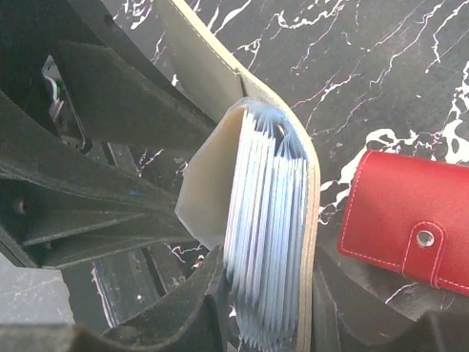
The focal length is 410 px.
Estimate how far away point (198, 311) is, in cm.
8.6
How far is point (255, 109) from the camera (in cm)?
13.7
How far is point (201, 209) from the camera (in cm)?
16.7
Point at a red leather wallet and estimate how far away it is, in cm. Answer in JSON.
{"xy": [445, 220], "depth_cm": 22.6}
